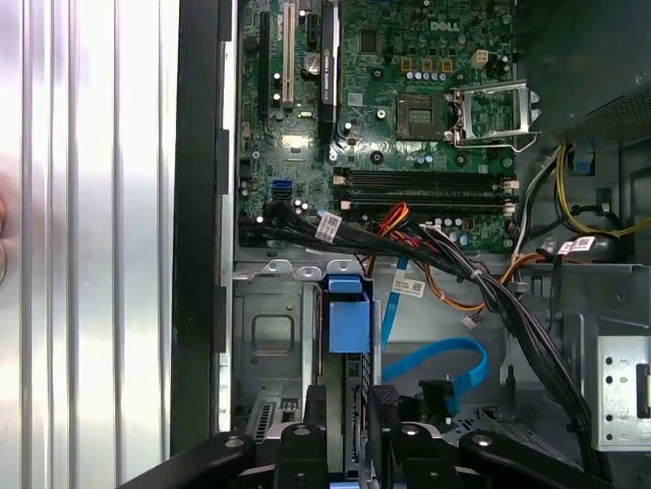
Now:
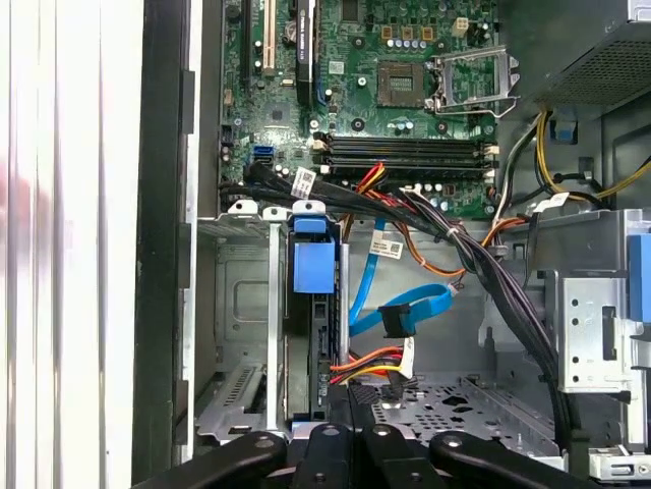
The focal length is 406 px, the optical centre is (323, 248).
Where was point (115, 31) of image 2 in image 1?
[130, 60]
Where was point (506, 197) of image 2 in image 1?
[525, 231]
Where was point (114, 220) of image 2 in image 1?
[130, 253]
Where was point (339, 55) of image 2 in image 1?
[358, 87]
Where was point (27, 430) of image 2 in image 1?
[43, 466]
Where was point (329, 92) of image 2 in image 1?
[348, 125]
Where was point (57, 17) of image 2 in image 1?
[71, 47]
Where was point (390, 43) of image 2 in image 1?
[409, 75]
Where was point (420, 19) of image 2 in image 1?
[439, 51]
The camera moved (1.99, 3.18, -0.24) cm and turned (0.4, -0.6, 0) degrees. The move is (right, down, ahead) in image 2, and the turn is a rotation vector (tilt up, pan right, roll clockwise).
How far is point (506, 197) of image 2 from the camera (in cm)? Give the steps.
Same point in image 1: (525, 231)
Lens distortion: small
Without the rotation = (525, 231) rotated by (-0.4, 0.6, 0) degrees = (530, 234)
Parallax in y = 234 - 197 = 37 px
Pixels from centre = 234 - 248 = -14 px
Depth = (focal length * move down - pixels from centre * move ahead) / parallax = (406 * 3.18 - (-14) * (-0.24)) / 37 = (1291.08 - 3.36) / 37 = 1287.72 / 37 = 34.8 cm
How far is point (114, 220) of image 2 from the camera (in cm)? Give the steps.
Same point in image 1: (130, 253)
Lens distortion: small
Without the rotation = (130, 253) rotated by (-0.4, 0.6, 0) degrees = (135, 256)
Parallax in y = 256 - 220 = 36 px
Pixels from centre = 256 - 248 = 8 px
Depth = (focal length * move down - pixels from centre * move ahead) / parallax = (406 * 3.18 - 8 * (-0.24)) / 36 = (1291.08 - (-1.92)) / 36 = 1293 / 36 = 35.9 cm
